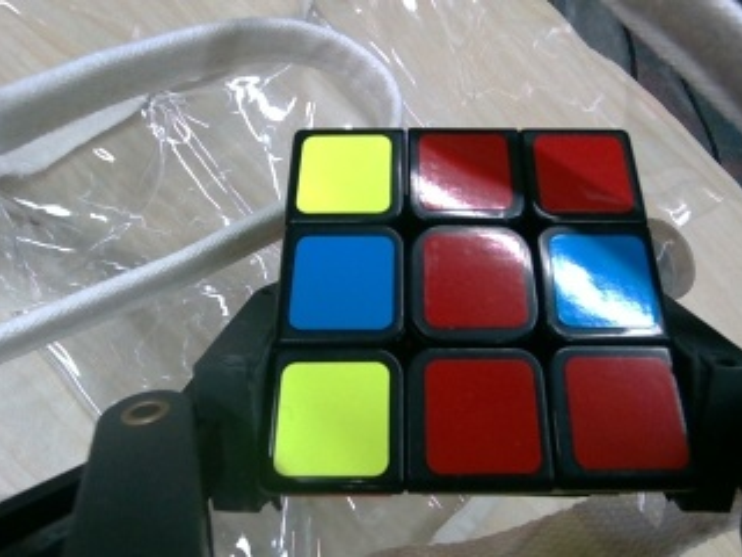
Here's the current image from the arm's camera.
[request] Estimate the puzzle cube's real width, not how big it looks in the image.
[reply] 2.4 inches
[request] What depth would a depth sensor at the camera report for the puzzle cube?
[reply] 3.1 inches
